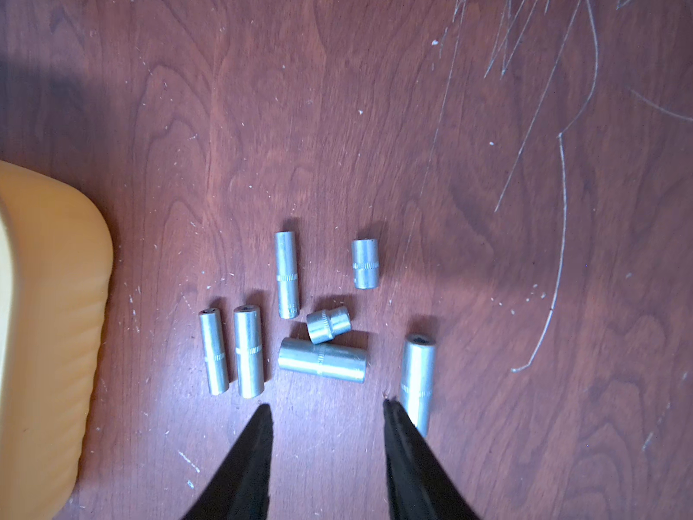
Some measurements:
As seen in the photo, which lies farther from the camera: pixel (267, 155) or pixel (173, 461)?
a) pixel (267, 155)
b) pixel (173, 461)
b)
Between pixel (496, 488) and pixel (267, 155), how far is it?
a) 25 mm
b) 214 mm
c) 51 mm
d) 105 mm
b)
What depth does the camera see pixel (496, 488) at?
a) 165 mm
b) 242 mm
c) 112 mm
a)
